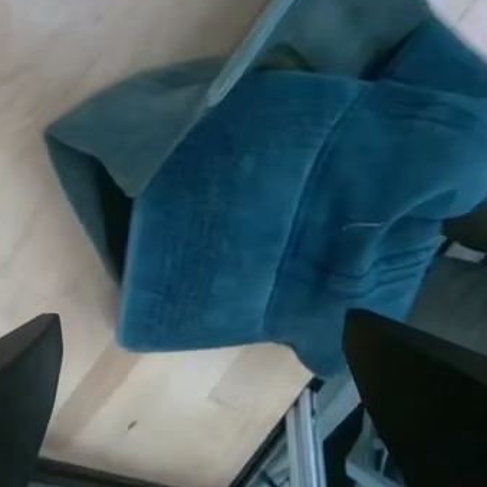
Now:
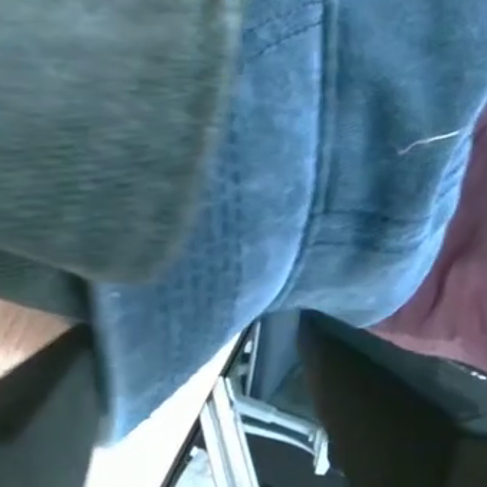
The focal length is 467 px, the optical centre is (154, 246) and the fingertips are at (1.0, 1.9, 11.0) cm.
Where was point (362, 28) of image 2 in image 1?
[342, 156]
